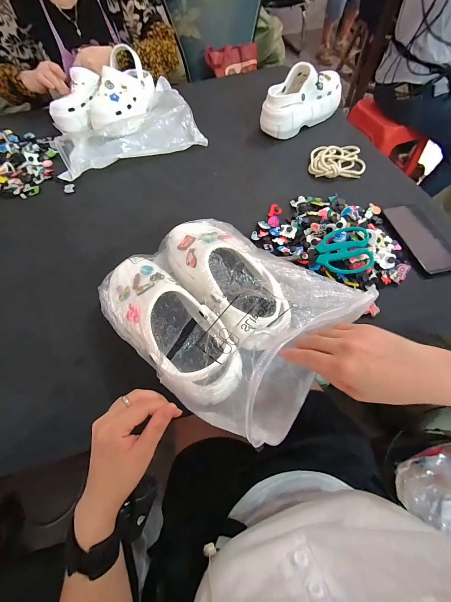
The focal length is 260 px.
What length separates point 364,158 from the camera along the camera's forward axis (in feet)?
2.01

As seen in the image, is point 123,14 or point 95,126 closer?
point 95,126

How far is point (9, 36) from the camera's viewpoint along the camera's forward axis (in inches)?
30.00

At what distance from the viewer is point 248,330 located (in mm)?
301

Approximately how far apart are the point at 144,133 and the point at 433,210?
66.7 cm

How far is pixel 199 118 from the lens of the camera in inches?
28.03

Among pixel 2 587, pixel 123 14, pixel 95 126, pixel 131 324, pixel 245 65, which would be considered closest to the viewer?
pixel 131 324

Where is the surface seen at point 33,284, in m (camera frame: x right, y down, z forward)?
(-0.367, -0.031, 0.500)

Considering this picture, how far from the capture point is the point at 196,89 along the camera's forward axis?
0.76 metres

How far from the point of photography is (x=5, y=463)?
826 mm

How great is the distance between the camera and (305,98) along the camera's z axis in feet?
2.11

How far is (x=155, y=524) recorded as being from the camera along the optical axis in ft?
1.75

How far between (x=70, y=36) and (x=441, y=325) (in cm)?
132.6

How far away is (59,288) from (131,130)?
413 millimetres

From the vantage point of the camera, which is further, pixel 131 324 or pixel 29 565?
pixel 29 565

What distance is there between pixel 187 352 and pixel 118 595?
0.27 m

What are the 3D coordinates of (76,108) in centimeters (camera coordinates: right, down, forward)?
(-39.7, -51.3, 69.5)

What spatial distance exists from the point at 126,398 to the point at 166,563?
12.10 inches

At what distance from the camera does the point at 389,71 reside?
1.09 metres

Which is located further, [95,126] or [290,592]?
[95,126]

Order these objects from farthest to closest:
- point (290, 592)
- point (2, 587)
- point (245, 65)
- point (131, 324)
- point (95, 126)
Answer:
1. point (245, 65)
2. point (95, 126)
3. point (2, 587)
4. point (131, 324)
5. point (290, 592)

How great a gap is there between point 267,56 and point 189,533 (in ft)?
9.67

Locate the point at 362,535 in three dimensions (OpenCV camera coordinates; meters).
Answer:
(0.131, 0.222, 0.248)
